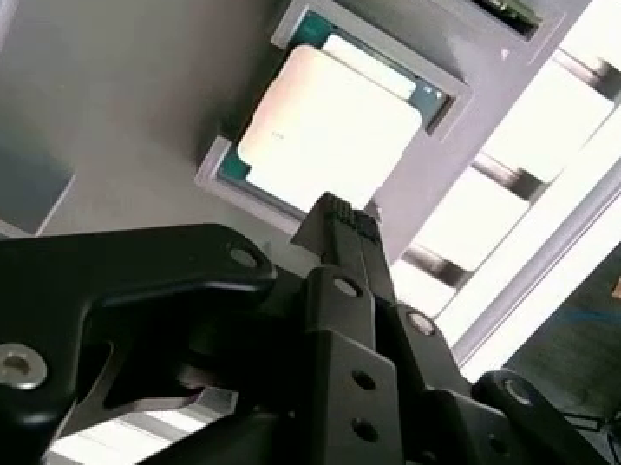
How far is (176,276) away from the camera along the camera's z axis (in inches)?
4.03

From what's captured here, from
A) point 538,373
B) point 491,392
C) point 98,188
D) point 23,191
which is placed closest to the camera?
point 491,392

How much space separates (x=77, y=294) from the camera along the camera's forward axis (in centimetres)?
8.9

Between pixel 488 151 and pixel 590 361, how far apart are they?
1245mm

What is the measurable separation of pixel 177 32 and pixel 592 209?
0.148 m

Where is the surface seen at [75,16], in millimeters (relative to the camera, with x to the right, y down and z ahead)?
(-67, -61, 197)

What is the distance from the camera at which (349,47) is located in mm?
193

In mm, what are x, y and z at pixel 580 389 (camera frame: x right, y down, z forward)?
(536, 314, 1372)

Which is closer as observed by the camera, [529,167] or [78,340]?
[78,340]

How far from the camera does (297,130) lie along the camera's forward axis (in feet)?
0.653

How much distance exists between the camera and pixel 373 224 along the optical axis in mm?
172

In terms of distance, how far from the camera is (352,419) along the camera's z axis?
0.281 ft

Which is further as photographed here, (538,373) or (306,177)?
(538,373)

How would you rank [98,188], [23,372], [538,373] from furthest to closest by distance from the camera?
1. [538,373]
2. [98,188]
3. [23,372]

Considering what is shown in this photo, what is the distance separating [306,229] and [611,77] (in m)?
0.120

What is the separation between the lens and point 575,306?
128.2 centimetres

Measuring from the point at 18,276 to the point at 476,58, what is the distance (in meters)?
0.159

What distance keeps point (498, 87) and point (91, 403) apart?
0.520 ft

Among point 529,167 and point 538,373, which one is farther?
point 538,373

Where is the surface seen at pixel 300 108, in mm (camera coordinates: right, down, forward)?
(-3, -34, 196)

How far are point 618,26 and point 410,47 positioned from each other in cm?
6.4

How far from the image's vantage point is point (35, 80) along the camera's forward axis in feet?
0.670

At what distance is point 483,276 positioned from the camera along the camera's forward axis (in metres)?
0.250
